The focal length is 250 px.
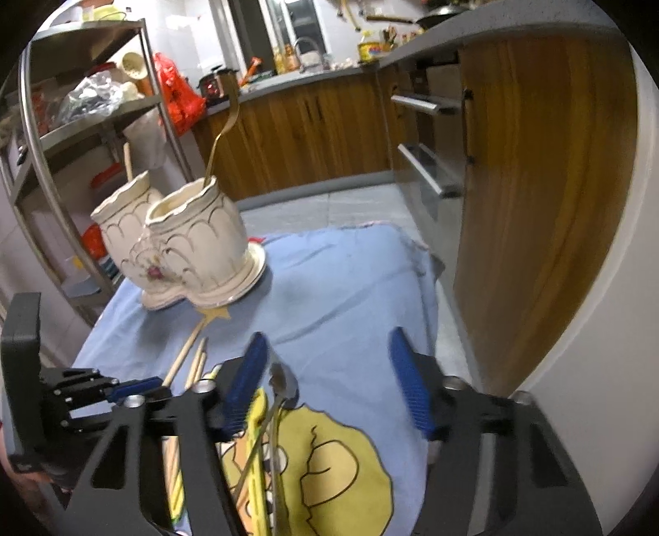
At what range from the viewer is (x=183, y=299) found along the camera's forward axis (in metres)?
0.268

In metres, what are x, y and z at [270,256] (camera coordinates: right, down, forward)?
(-0.069, -0.019, 0.292)

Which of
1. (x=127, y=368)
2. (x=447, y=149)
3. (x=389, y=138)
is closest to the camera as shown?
(x=127, y=368)

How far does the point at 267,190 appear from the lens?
1.614 meters

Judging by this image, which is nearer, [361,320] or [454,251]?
[361,320]

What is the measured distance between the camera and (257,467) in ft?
0.398

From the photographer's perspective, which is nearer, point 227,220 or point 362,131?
point 227,220

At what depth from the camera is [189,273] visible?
0.657 ft

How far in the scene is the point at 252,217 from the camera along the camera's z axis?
161.3 cm

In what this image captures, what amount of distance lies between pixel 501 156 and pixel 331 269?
321 mm

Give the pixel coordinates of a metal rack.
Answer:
[42,135]

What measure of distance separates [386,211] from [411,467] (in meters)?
1.312

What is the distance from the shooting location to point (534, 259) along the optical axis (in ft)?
0.881

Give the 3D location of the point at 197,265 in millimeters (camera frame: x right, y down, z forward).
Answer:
(-114, -6, 198)

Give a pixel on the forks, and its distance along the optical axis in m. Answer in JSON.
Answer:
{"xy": [283, 379], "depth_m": 0.162}

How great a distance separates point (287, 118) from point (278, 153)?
23.8 cm

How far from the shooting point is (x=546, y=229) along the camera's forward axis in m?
0.229

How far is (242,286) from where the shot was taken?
23.3 centimetres

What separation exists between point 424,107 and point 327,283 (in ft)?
1.654

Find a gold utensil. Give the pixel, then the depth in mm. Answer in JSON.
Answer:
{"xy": [234, 113], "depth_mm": 184}

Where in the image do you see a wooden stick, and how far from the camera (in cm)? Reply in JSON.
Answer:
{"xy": [127, 160], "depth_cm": 21.3}
